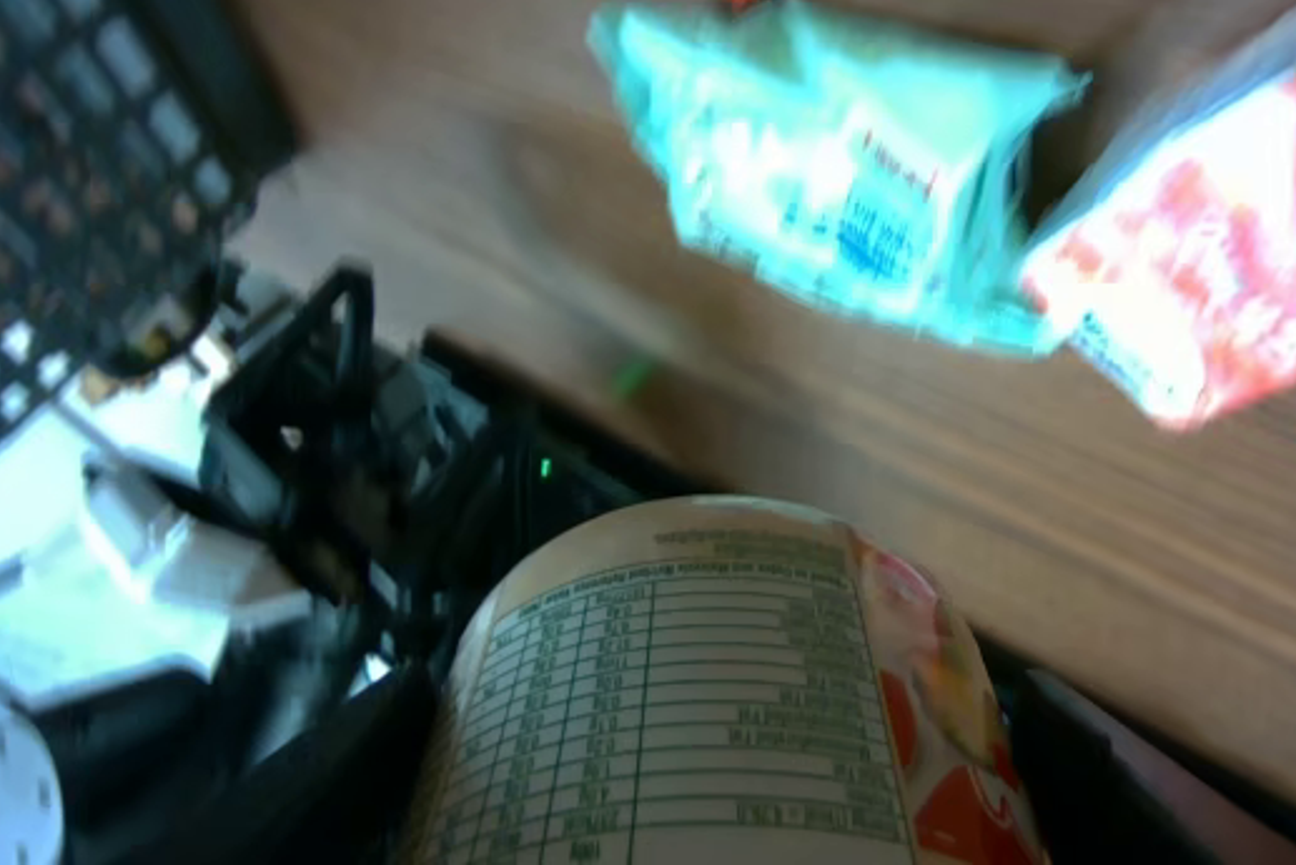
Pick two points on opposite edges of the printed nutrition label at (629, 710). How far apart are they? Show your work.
Physical size ≈ 3.9 cm
Endpoints: (465, 710), (881, 712)
Size in the image = √((881 - 465)² + (712 - 710)²) = 416 px
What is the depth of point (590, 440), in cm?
47.2
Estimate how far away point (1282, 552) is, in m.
0.224
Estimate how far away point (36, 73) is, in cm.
33.1
